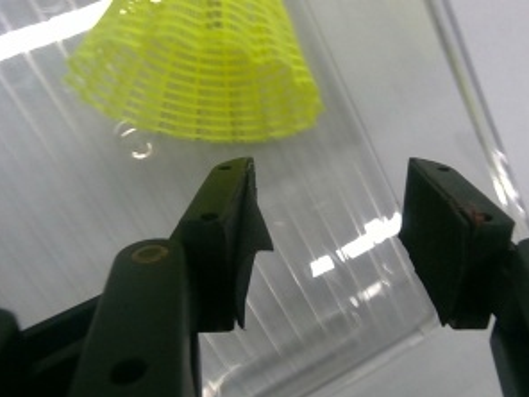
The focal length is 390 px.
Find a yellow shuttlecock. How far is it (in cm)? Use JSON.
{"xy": [188, 67], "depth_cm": 12.3}
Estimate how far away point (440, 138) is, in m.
0.157
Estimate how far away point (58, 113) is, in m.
0.129
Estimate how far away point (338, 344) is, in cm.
16.5
